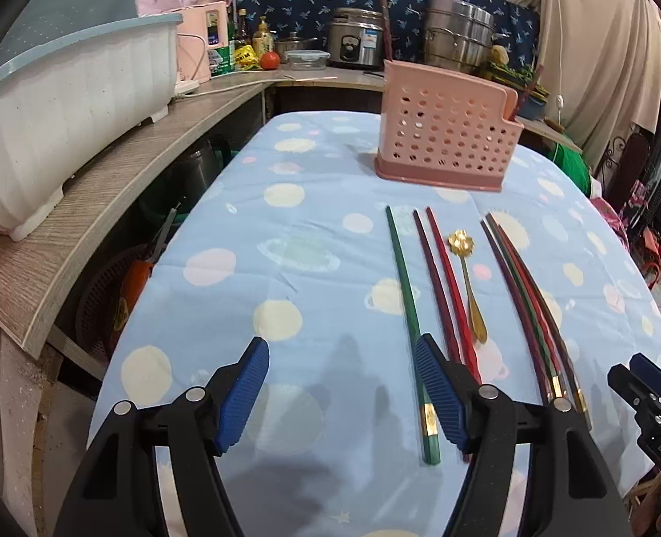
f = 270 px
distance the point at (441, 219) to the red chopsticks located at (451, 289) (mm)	95
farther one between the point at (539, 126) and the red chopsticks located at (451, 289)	point at (539, 126)
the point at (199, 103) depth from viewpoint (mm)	376
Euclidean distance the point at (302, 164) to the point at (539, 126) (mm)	922
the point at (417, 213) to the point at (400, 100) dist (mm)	128
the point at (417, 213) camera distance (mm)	271
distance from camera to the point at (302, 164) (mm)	341
